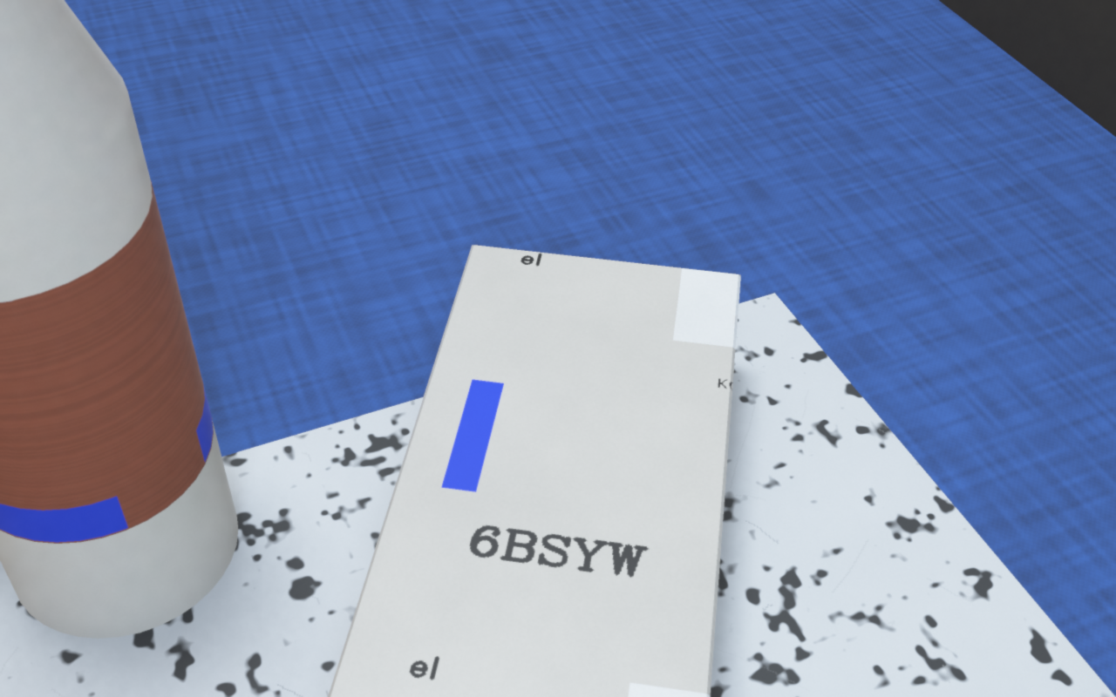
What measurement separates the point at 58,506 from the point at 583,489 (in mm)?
122

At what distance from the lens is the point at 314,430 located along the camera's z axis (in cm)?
37.4

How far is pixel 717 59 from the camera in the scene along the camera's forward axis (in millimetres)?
530

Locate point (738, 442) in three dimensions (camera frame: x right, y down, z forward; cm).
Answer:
(5.4, 2.8, 37.4)

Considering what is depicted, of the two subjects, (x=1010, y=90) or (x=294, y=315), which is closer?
(x=294, y=315)

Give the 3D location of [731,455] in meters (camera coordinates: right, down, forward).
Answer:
(0.051, 0.032, 0.370)

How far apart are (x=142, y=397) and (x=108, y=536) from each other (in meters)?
0.04

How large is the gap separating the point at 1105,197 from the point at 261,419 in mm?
315

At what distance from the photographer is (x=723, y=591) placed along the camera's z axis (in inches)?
13.20

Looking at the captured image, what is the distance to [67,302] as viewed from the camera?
249 mm

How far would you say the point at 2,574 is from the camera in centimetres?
33.5

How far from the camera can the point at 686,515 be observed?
0.30m

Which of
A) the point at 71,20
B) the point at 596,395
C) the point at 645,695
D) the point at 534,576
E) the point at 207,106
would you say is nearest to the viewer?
the point at 71,20

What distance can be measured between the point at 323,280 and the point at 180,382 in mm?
137

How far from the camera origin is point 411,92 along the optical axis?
1.665ft

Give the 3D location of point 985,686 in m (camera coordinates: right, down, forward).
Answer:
(0.108, 0.085, 0.316)

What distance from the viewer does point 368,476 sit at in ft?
1.19

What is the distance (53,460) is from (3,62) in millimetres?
92

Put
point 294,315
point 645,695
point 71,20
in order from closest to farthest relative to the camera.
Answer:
1. point 71,20
2. point 645,695
3. point 294,315

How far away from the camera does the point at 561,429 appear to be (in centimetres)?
32.4

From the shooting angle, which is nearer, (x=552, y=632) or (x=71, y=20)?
(x=71, y=20)

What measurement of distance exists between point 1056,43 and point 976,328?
0.32m

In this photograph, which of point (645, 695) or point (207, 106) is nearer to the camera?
point (645, 695)
